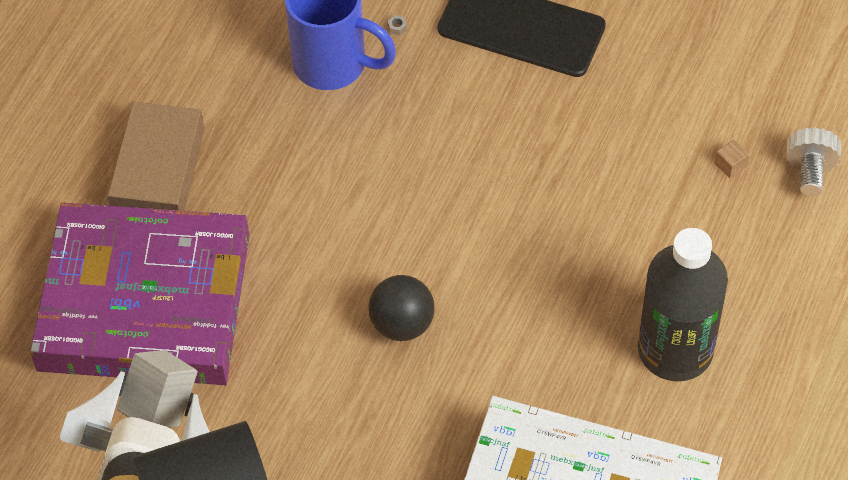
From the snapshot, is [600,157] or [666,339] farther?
[600,157]

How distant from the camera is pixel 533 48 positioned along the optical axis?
208.8cm

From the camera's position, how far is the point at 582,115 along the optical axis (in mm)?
2058

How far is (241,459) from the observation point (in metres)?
1.335

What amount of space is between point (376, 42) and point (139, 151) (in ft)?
0.835

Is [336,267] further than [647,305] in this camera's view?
Yes

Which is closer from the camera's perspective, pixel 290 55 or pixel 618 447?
pixel 618 447

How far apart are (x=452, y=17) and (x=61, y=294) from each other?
460 mm

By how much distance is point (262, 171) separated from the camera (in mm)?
2032

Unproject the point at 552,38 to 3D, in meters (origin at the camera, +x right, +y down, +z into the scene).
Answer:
(0.120, -0.188, 2.093)

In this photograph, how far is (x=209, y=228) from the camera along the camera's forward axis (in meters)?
1.959

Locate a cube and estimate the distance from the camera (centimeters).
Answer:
(731, 158), 200.5 centimeters

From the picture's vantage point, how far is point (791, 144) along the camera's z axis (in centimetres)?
199.6

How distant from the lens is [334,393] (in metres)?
1.913

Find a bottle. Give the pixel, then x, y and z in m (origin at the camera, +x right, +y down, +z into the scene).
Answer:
(682, 307), at (0.208, 0.054, 1.810)

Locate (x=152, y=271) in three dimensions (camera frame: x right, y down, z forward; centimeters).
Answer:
(-23.4, 2.7, 193.7)

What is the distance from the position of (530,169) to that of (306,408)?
1.015ft

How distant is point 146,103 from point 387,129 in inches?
8.65

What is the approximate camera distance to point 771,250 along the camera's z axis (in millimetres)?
1980
